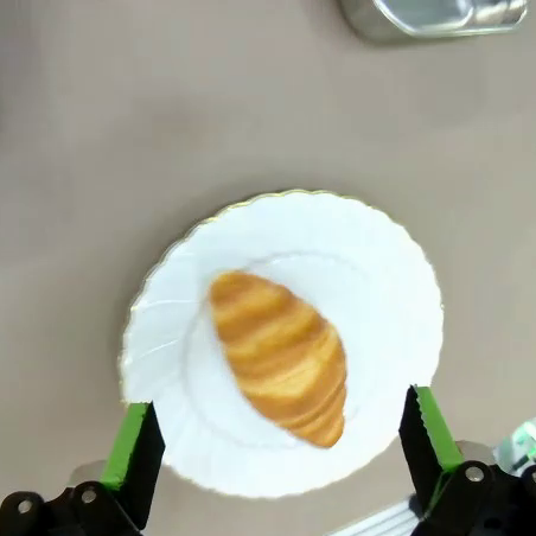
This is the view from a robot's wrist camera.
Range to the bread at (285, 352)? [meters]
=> Around 0.238 m.
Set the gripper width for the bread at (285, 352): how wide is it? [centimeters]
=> 6.4 cm or so.
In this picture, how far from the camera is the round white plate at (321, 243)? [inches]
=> The depth is 10.1 in.
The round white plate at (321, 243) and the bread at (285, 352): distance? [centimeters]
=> Somewhere around 7.0 cm.
